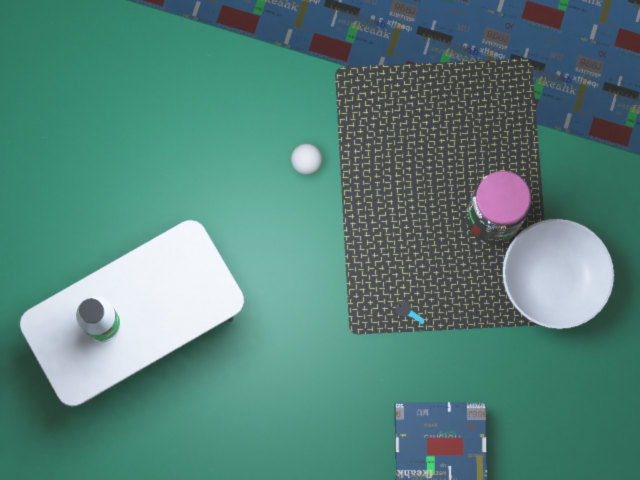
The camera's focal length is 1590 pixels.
Weighing the point at (x=313, y=51) against the ball at pixel (x=306, y=159) for camera distance, the nearer is the ball at pixel (x=306, y=159).
The distance from the ball at pixel (x=306, y=159) to the jar at pixel (x=498, y=207) is 0.9 feet.
The scene depth at the jar at pixel (x=498, y=207) is 6.8 feet.
The bottle at pixel (x=98, y=319) lies at roughly 6.4 feet from the camera.
The point at (x=185, y=254) appears at a camera distance of 6.9 feet.
The camera is separated from the key at pixel (x=407, y=311) by 7.1 feet.
